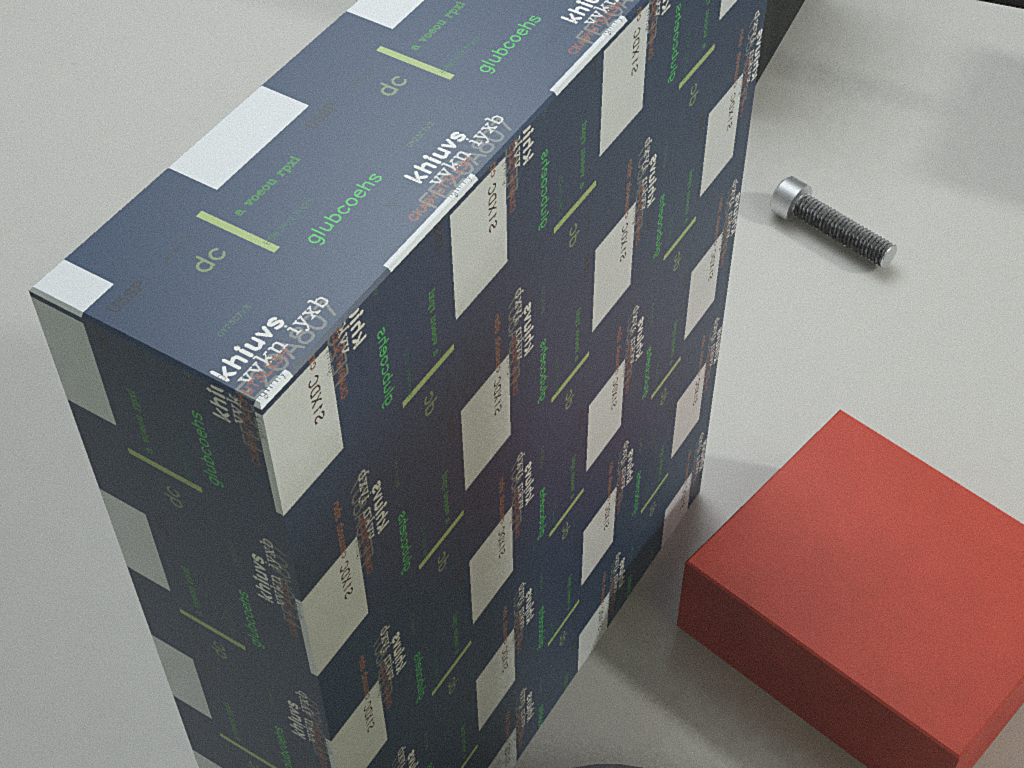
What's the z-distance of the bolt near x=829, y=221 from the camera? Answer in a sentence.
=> The distance between the lens and the bolt near x=829, y=221 is 0.692 metres.
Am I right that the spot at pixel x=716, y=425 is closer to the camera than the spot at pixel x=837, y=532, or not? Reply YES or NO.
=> NO
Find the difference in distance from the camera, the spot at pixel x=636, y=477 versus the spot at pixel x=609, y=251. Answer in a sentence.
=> Measured from the camera, the spot at pixel x=636, y=477 sits behind the spot at pixel x=609, y=251 by 0.114 metres.
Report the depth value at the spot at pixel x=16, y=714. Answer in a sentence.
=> From the lens, the spot at pixel x=16, y=714 is about 0.552 metres away.
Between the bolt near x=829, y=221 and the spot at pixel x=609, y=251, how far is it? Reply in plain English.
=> Straight-line distance, the spot at pixel x=609, y=251 to the bolt near x=829, y=221: 0.310 metres.
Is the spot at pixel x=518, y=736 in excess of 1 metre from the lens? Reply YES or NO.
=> NO
